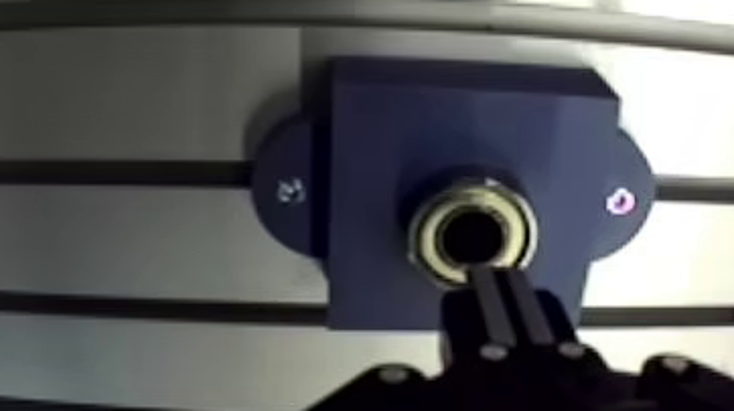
Input: Is the bearing located at (430, 233) less than 140 millimeters out from the lens?
Output: No.
Input: What's the camera depth reading for the spot at (542, 108)?
Output: 194 millimeters.
Input: Estimate depth: the spot at (88, 154).
Output: 223 millimeters.
Input: If you measured straight from the bearing located at (430, 233) to the spot at (542, 108) with a ruler, what would you get?
Output: 43 millimeters.
Input: From the camera, how far is the spot at (17, 31)?
Output: 205 millimeters.
Input: How far off is the spot at (71, 409) from whoever took this picture?
Output: 276 millimeters.
